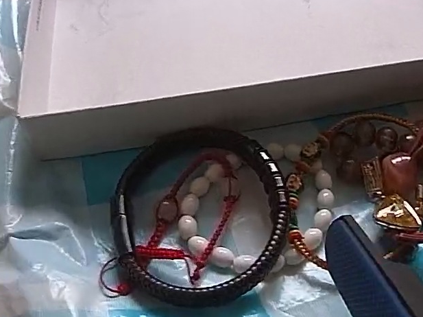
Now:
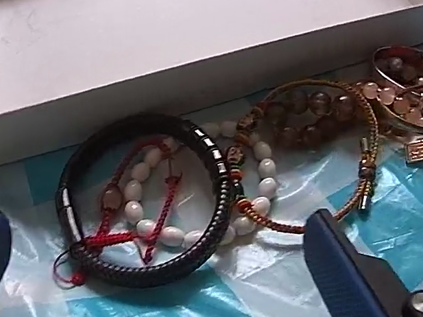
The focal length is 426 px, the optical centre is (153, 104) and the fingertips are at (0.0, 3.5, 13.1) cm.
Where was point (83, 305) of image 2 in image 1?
[125, 316]
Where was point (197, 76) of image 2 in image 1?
[268, 97]
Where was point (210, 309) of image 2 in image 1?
out of view
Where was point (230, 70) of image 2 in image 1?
[301, 94]
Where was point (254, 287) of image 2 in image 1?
out of view
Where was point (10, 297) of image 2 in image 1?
[54, 300]
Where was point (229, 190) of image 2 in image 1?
[285, 220]
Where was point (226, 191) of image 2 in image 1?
[283, 221]
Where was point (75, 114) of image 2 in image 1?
[140, 119]
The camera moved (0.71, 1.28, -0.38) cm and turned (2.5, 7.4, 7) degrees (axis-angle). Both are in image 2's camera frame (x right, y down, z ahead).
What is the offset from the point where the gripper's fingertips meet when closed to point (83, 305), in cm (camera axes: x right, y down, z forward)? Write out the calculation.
Match in image 1: (125, 316)
Lens distortion: significant, but it mostly cancels in the depth
Without the rotation = (125, 316) rotated by (-2.5, -7.4, -7) degrees = (96, 348)
Parallax in y = 348 - 305 = 43 px
Pixels from centre = 348 - 104 = 244 px
Depth = (focal length × move down - pixels from centre × move ahead) / parallax = (426 × 1.28 - 244 × (-0.38)) / 43 = (545.28 - (-92.72)) / 43 = 638 / 43 = 14.8 cm
Right of the camera ≈ -2.7 cm
Down from the camera ≈ 7.7 cm
Offset = (right, down, depth) - fingertips = (-2.7, 7.7, 14.8) - (0.0, 3.5, 13.1) = (-2.7, 4.2, 1.7) cm
Is that point where the fingertips would close? no
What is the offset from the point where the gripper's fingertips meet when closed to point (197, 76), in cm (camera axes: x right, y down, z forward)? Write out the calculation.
Match in image 1: (268, 97)
Lens distortion: small
Without the rotation = (268, 97) rotated by (-2.5, -7.4, -7) degrees = (210, 105)
Parallax in y = 105 - 76 = 29 px
Pixels from centre = 105 - 104 = 1 px
Depth = (focal length × move down - pixels from centre × move ahead) / parallax = (426 × 1.28 - 1 × (-0.38)) / 29 = (545.28 - (-0.38)) / 29 = 545.66 / 29 = 18.8 cm
Right of the camera = (x - centre x) × depth / focal length = (197 - 153) × 18.8 / 426 = 1.9 cm
Down from the camera = (y - centre y) × depth / focal length = (76 - 104) × 18.8 / 426 = -1.2 cm
Offset = (right, down, depth) - fingertips = (1.9, -1.2, 18.8) - (0.0, 3.5, 13.1) = (1.9, -4.7, 5.7) cm
Is that point where the fingertips would close? no
